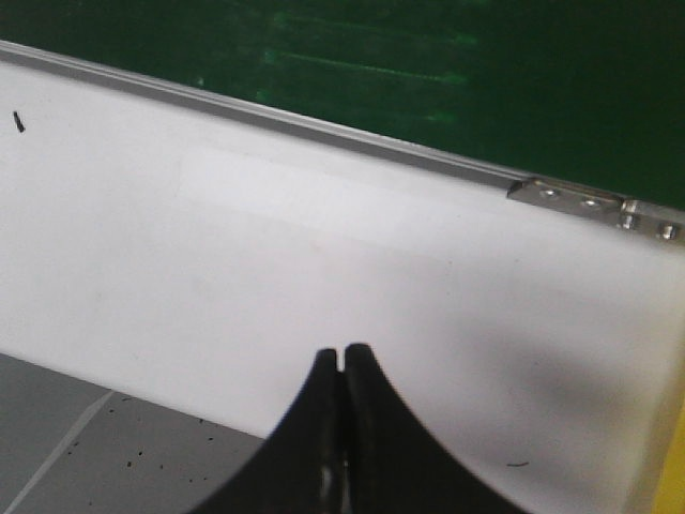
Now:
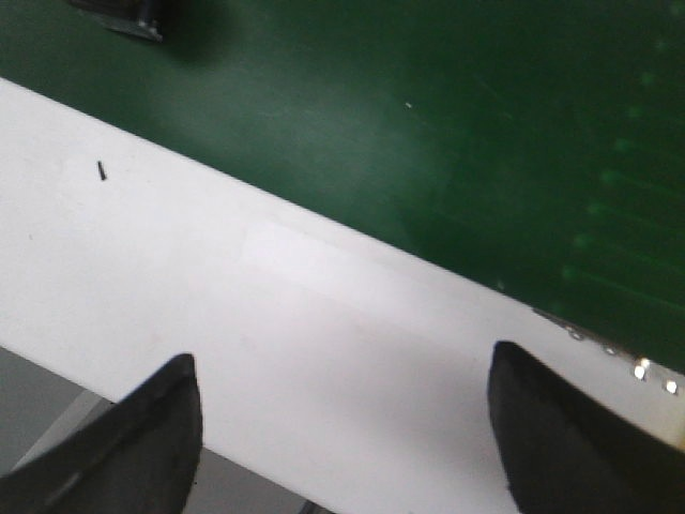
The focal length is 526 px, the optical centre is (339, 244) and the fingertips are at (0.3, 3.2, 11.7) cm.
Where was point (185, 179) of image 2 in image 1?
[108, 115]
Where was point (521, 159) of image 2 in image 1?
out of view
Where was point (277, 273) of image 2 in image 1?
[221, 203]
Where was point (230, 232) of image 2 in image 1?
[163, 166]
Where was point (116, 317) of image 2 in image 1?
[53, 279]
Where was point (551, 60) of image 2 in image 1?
out of view
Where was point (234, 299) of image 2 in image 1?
[178, 239]
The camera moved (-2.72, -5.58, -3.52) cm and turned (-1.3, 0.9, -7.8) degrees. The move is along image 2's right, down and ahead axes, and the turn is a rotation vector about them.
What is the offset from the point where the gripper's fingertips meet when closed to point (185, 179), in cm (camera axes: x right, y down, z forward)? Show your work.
Match in image 1: (108, 115)
Lens distortion: small
Without the rotation = (108, 115) rotated by (1.3, -0.9, 7.8) degrees = (117, 70)
Parallax in y = 70 - 179 = -109 px
Pixels from centre = 70 - 244 = -174 px
Depth = (focal length · move down - pixels from centre · move ahead) / parallax = (526 · (-5.58) - (-174) · (-3.52)) / (-109) = (-2935.08 - 612.48) / (-109) = -3547.56 / (-109) = 32.5 cm
Right of the camera = (x - centre x) · depth / focal length = (185 - 339) · 32.5 / 526 = -9.5 cm
Down from the camera = (y - centre y) · depth / focal length = (179 - 244) · 32.5 / 526 = -4.0 cm
From the fingertips = (right, down, depth) - fingertips = (-9.5, -4.0, 32.5) - (0.3, 3.2, 11.7) = (-9.8, -7.2, 20.8) cm
If I closed now, would that point be between the fingertips? no
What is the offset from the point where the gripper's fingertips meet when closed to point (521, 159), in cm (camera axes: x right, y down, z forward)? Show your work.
Match in image 1: out of view, so can't triangulate
Depth ≈ 23.5 cm
Right of the camera = (x - centre x) · depth / focal length = (521 - 339) · 23.5 / 526 = 8.1 cm
Down from the camera = (y - centre y) · depth / focal length = (159 - 244) · 23.5 / 526 = -3.8 cm
From the fingertips = (right, down, depth) - fingertips = (8.1, -3.8, 23.5) - (0.3, 3.2, 11.7) = (7.8, -7.0, 11.8) cm
If I closed now, would that point be between the fingertips? no
